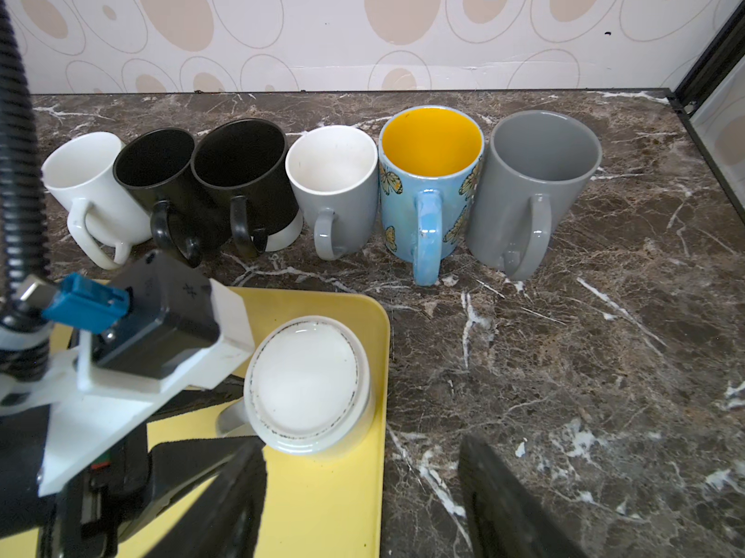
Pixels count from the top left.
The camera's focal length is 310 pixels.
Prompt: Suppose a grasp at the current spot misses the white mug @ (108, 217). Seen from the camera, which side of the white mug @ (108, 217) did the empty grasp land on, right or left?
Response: Right.

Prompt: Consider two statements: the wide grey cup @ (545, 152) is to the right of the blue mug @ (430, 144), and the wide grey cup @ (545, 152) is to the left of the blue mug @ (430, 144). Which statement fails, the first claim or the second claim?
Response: The second claim.

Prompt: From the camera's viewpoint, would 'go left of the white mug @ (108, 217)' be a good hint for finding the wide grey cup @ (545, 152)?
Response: No.

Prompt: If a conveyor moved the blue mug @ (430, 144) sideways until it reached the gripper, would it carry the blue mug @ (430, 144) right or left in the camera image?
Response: Left.

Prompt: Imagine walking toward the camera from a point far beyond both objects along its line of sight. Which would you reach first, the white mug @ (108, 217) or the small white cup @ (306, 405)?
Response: The white mug.

